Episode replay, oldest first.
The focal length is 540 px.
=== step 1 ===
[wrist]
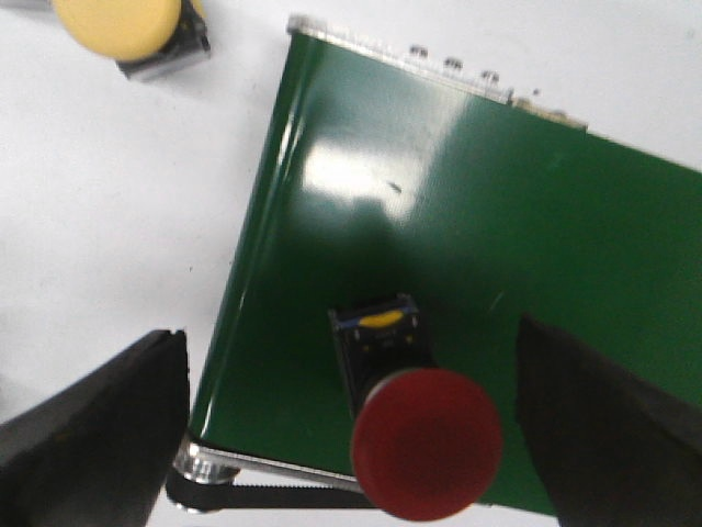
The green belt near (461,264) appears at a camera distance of 0.204 m.
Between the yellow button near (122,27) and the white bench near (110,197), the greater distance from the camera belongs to the white bench.
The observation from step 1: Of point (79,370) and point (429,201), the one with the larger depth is point (79,370).
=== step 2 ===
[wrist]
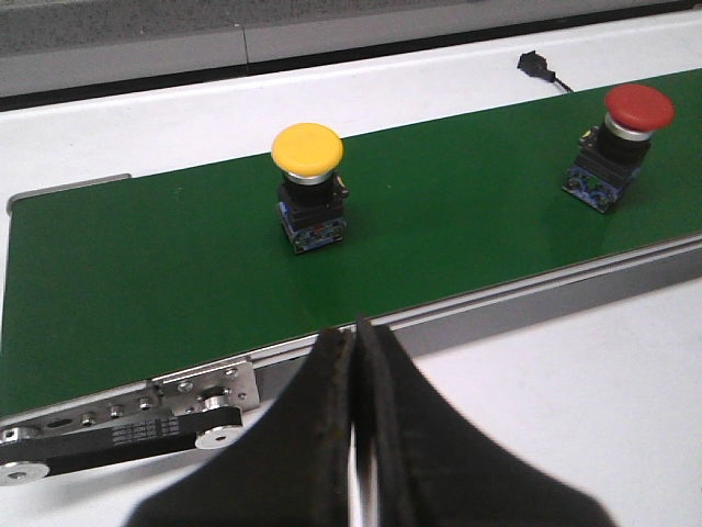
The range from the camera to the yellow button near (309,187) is 0.284 m.
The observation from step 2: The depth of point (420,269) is 0.329 m.
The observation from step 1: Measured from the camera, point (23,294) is 0.252 m away.
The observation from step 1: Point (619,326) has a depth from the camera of 0.217 m.
